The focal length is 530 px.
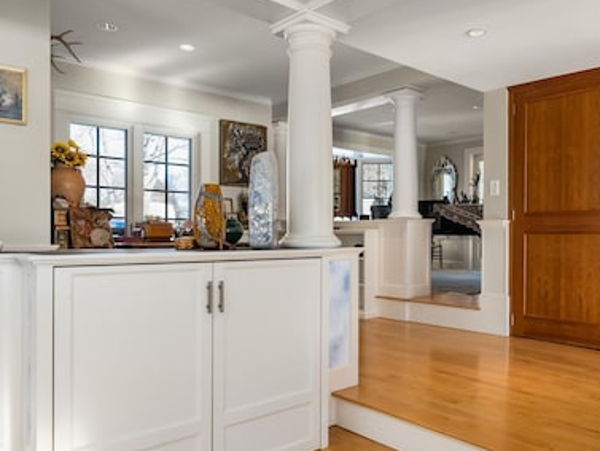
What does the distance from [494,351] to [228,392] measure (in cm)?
236

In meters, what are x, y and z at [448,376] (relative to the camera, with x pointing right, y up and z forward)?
(0.90, -0.92, 3.12)

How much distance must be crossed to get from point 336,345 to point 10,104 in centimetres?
225

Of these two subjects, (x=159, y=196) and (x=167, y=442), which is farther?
(x=159, y=196)

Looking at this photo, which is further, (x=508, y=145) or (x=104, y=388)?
(x=508, y=145)

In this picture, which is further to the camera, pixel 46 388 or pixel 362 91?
pixel 362 91

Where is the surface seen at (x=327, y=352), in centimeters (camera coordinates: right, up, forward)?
(14, -62, 259)

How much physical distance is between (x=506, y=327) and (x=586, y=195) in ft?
4.21

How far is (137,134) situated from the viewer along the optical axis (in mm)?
5806

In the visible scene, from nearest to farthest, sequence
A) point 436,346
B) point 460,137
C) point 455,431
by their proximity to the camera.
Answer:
point 455,431, point 436,346, point 460,137

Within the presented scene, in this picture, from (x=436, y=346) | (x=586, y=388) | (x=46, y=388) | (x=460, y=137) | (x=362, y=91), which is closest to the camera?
(x=46, y=388)

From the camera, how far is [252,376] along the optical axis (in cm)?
229

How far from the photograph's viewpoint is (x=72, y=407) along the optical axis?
6.05 feet

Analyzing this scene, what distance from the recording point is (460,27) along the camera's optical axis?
10.4ft

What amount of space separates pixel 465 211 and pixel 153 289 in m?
6.49

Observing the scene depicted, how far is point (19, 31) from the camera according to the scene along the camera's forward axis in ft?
10.6

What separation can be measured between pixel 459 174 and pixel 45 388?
8838 mm

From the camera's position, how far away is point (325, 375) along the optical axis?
2.58 metres

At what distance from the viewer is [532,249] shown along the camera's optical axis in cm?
426

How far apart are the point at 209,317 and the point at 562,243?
3110 mm

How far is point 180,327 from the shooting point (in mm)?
2087

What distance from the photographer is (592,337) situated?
12.6ft

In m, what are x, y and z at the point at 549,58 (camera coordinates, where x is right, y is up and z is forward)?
(1.76, 1.17, 3.63)
